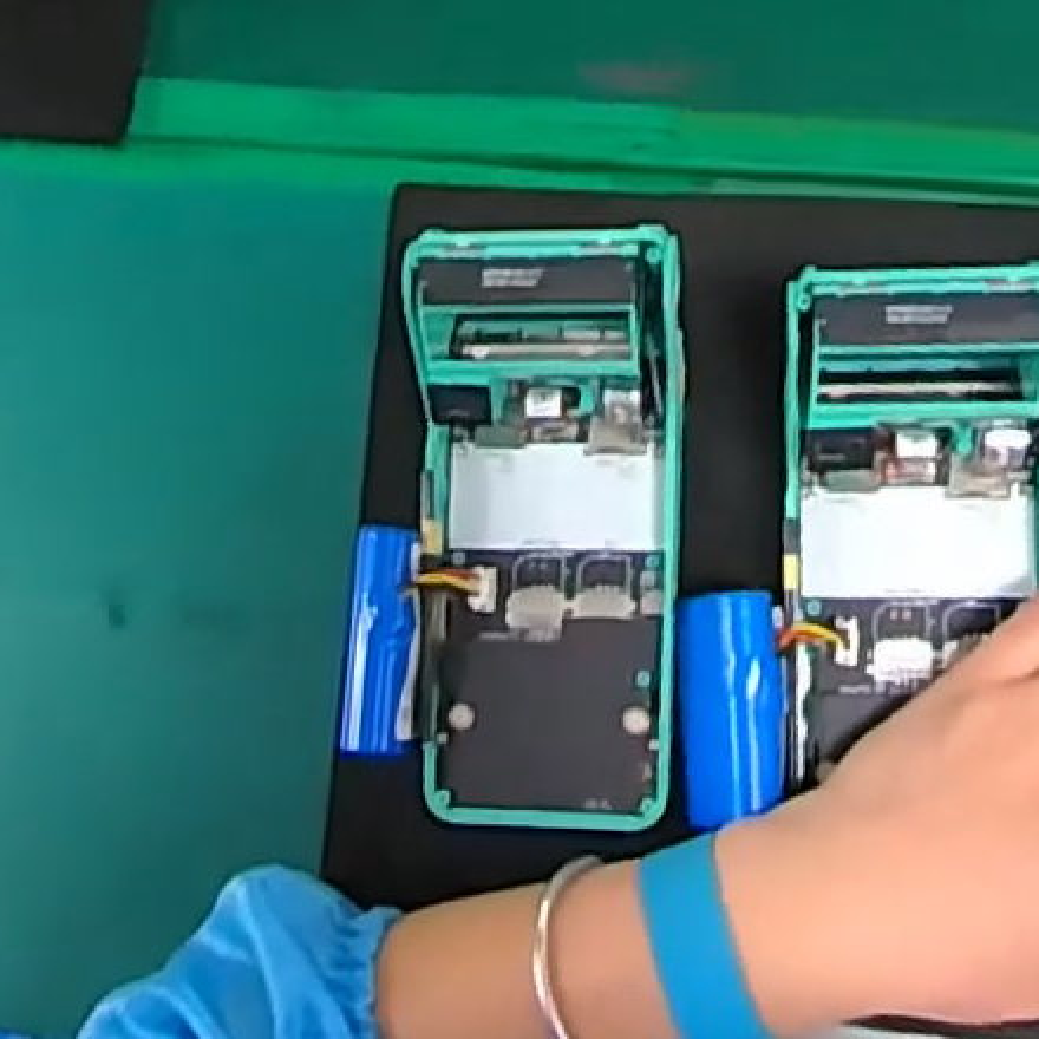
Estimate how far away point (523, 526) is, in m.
0.386
